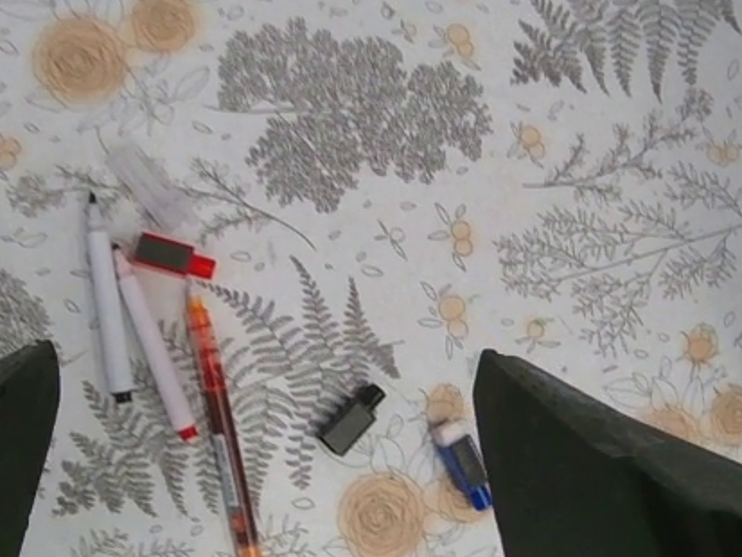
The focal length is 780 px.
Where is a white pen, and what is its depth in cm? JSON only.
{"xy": [160, 365], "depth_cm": 31.6}
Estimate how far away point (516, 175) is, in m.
0.369
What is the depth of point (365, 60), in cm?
36.1
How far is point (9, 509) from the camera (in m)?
0.127
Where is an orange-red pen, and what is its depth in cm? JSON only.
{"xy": [209, 362], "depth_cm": 32.1}
